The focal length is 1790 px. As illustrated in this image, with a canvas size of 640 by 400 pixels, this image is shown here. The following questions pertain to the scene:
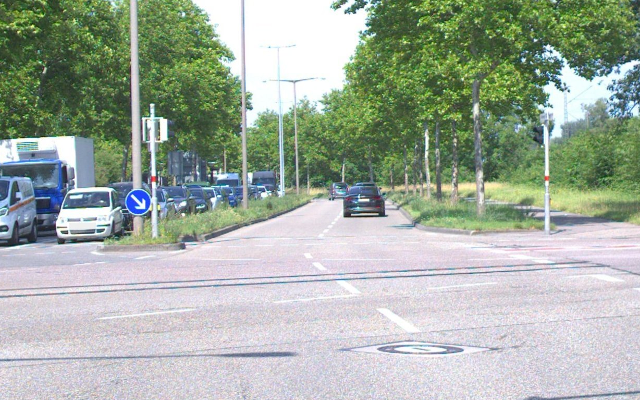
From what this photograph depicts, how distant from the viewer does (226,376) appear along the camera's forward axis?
42.8 feet

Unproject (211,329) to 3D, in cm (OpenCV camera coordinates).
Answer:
(-103, 122, 1701)

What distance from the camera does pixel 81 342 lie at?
15.8m

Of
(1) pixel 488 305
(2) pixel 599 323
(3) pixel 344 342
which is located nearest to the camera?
(3) pixel 344 342

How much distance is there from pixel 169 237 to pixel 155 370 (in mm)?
27874

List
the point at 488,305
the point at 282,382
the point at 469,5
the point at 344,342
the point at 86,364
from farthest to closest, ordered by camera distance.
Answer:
the point at 469,5
the point at 488,305
the point at 344,342
the point at 86,364
the point at 282,382

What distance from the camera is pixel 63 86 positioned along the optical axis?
76661 millimetres

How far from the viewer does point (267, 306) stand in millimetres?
20118

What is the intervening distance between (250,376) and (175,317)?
5511 mm

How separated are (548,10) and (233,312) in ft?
116

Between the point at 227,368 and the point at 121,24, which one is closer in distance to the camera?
the point at 227,368

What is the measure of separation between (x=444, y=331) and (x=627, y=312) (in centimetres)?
306

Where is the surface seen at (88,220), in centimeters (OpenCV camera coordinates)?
(-634, 55, 4911)

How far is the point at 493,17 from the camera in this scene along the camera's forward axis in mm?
53521

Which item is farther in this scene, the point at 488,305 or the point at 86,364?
the point at 488,305

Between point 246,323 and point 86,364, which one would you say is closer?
point 86,364

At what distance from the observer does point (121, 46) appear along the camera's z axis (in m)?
74.5

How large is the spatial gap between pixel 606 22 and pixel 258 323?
3847 cm

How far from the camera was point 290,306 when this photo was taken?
20071 mm

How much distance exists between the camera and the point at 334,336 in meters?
16.3

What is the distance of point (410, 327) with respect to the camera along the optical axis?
17059 mm

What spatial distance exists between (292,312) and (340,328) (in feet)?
7.50

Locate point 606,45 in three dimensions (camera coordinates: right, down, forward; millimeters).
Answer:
(8869, -4764, 54995)
